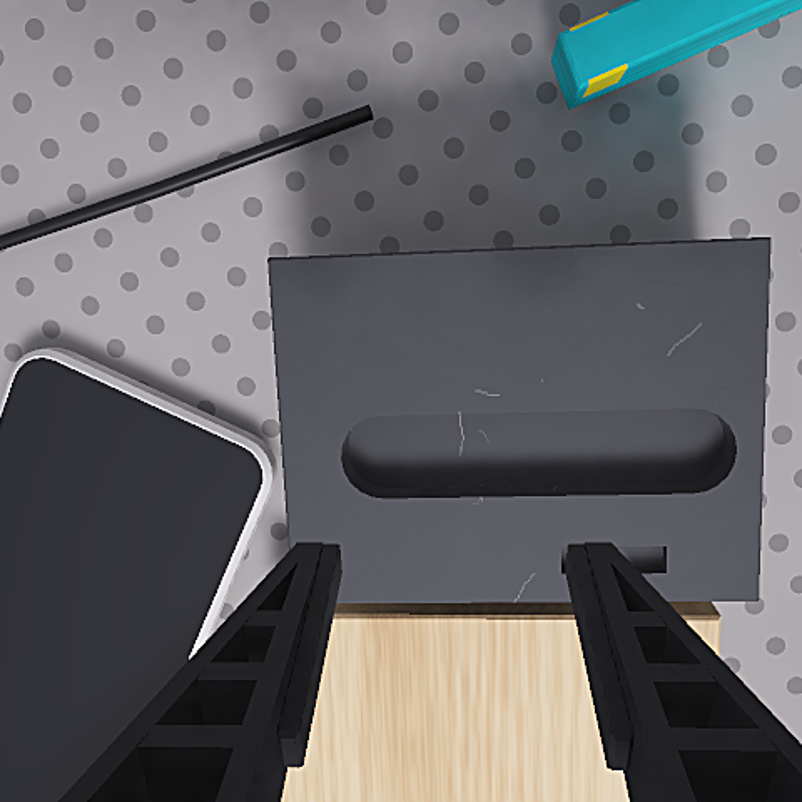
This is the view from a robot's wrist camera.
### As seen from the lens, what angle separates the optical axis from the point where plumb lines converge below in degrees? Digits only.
12

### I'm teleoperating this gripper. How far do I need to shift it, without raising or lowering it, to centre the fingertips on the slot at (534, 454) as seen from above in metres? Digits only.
0.014

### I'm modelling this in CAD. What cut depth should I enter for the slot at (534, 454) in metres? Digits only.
0.007

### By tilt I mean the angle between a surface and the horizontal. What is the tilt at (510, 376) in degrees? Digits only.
0

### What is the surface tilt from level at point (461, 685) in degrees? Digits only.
0

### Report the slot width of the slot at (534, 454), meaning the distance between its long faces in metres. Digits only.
0.017

